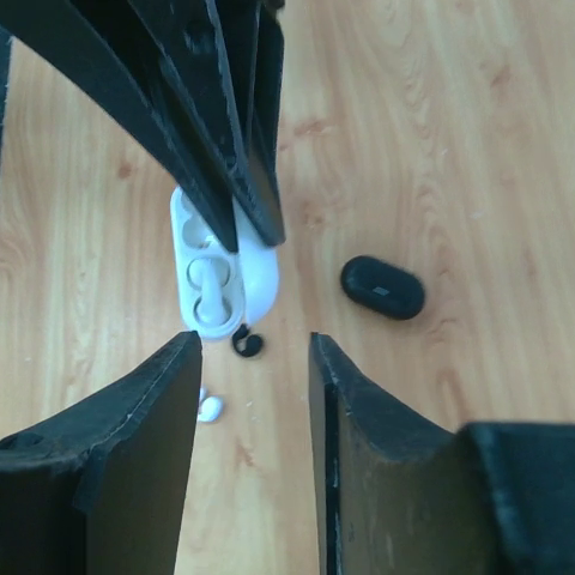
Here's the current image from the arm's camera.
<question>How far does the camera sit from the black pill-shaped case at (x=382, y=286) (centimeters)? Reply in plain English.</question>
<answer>The camera sees the black pill-shaped case at (x=382, y=286) at a depth of 38.6 centimeters.</answer>
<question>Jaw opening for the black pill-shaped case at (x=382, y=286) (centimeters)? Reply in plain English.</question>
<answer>The estimated width of the black pill-shaped case at (x=382, y=286) is 3.7 centimeters.</answer>
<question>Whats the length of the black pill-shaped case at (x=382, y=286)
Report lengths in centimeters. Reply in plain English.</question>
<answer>The object referred to as the black pill-shaped case at (x=382, y=286) is roughly 6.5 centimeters long.</answer>
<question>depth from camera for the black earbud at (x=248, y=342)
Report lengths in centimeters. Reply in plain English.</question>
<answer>The black earbud at (x=248, y=342) has a depth from the camera of 39.4 centimeters.</answer>
